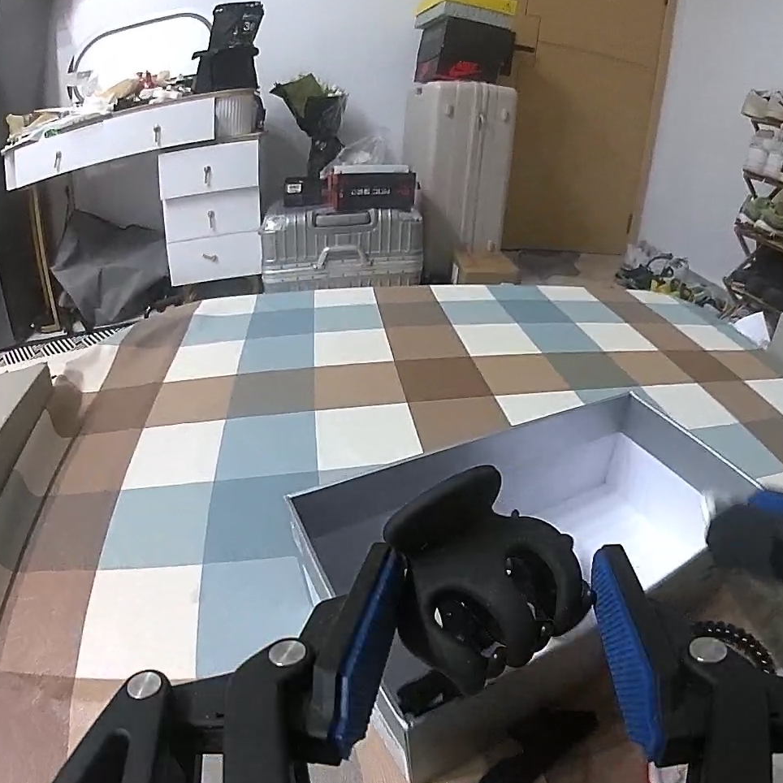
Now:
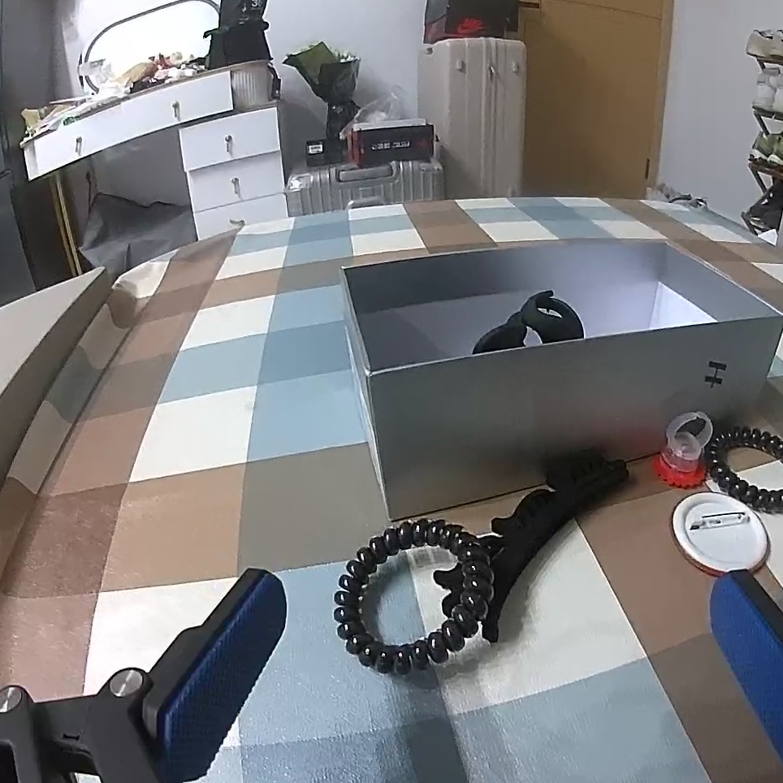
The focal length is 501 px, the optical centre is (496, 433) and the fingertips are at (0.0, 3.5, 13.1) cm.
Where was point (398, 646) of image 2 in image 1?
out of view
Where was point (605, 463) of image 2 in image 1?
[576, 711]
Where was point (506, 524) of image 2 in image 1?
out of view
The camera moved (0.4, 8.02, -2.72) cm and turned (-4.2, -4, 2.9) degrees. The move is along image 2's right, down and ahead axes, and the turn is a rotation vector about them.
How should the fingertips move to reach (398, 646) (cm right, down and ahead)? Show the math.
Same point in image 1: out of view, so can't triangulate
Depth ≈ 13.3 cm
Right of the camera ≈ -2.8 cm
Down from the camera ≈ 6.1 cm
From the fingertips = (right, down, depth) - fingertips = (-2.8, 6.1, 13.3) - (0.0, 3.5, 13.1) = (-2.8, 2.6, 0.2) cm
Would the fingertips close on that exact spot? no
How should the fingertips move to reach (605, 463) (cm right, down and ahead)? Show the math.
Same point in image 1: (576, 711)
Lens distortion: too large to triangulate
Depth ≈ 19.7 cm
Right of the camera = (x - centre x) · depth / focal length = (605 - 496) · 19.7 / 501 = 4.3 cm
Down from the camera = (y - centre y) · depth / focal length = (463 - 433) · 19.7 / 501 = 1.2 cm
From the fingertips = (right, down, depth) - fingertips = (4.3, 1.2, 19.7) - (0.0, 3.5, 13.1) = (4.3, -2.3, 6.6) cm
Would the fingertips close on that exact spot? no
